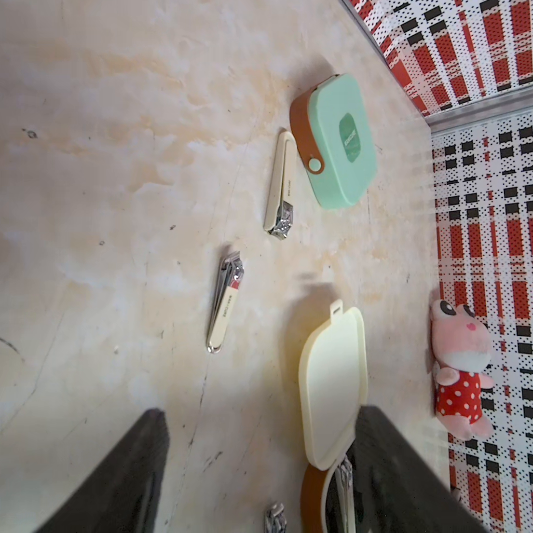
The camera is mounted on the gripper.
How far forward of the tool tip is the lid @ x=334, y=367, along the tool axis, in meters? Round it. approx. 0.16m
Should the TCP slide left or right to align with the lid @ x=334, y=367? right
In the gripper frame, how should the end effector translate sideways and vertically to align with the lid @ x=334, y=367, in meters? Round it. right 0.07m, down 0.15m
